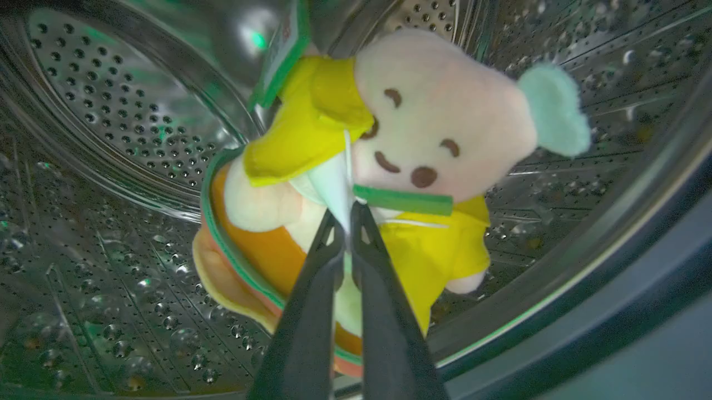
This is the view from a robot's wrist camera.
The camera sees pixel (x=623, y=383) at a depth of 11.0 cm.
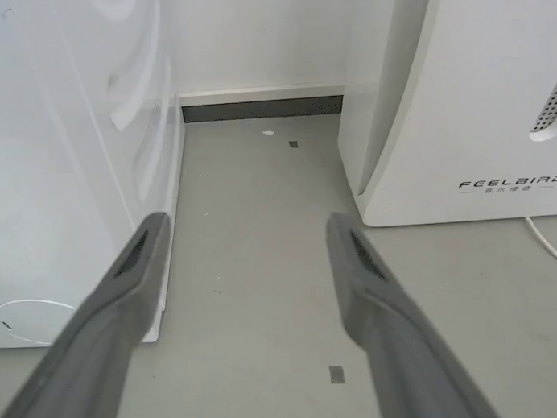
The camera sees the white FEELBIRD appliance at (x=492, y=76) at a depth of 43.4 cm.
